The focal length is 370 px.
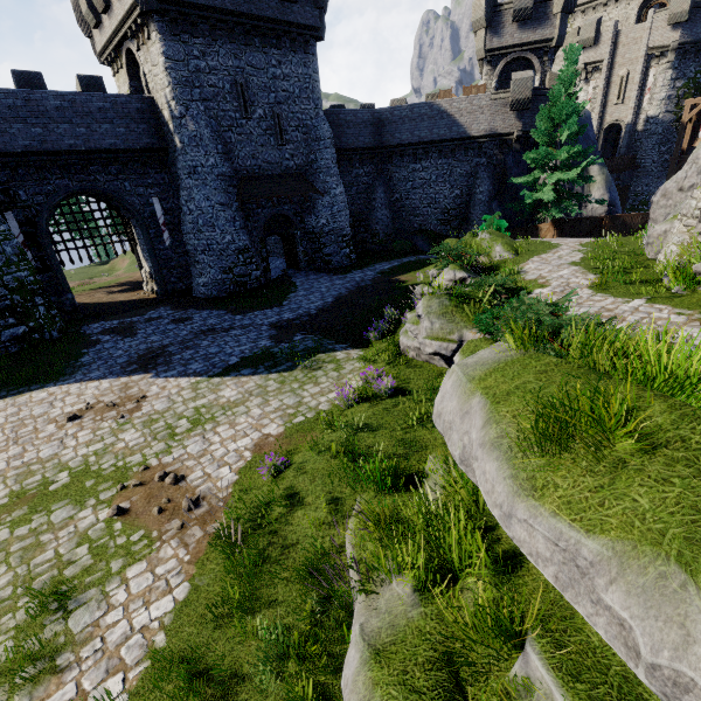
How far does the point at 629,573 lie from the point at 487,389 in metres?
2.53

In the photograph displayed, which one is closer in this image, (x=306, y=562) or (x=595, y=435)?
(x=595, y=435)

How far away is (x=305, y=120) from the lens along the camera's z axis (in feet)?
81.8

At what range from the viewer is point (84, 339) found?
60.1 ft

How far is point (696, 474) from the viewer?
2447mm

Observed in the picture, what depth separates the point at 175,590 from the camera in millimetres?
5983

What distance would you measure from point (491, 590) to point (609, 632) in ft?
6.09

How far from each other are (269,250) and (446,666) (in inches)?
1328

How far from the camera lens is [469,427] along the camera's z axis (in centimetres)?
461

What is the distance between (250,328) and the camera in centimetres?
1744

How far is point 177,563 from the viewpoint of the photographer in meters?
6.42

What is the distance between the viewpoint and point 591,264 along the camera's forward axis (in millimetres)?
12824

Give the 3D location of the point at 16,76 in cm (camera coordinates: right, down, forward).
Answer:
(-1815, -1489, 2096)

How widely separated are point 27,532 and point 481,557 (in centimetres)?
849

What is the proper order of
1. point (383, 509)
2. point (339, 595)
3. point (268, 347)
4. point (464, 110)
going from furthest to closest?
point (464, 110)
point (268, 347)
point (383, 509)
point (339, 595)

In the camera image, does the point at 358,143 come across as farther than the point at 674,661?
Yes

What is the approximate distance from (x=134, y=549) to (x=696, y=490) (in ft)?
26.3

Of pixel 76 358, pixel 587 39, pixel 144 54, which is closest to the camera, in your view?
pixel 76 358

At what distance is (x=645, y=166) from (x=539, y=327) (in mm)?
42466

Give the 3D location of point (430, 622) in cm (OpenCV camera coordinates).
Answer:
(86, 292, 394)

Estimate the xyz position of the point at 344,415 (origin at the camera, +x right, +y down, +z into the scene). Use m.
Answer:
(-0.16, 1.68, 9.63)

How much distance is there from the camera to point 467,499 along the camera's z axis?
5.35m

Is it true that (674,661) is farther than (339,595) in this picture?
No
